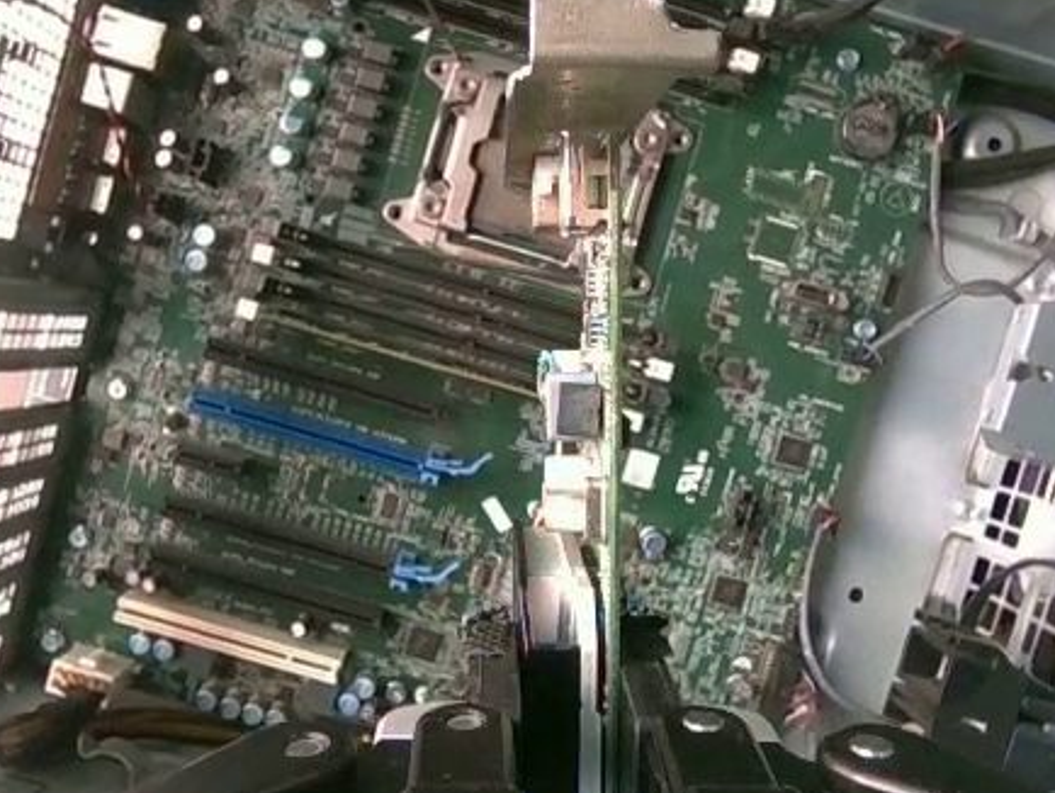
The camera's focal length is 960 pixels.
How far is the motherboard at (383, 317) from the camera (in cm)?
36.2
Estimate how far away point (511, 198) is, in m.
0.355
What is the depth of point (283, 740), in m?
0.102
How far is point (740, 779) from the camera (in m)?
0.098
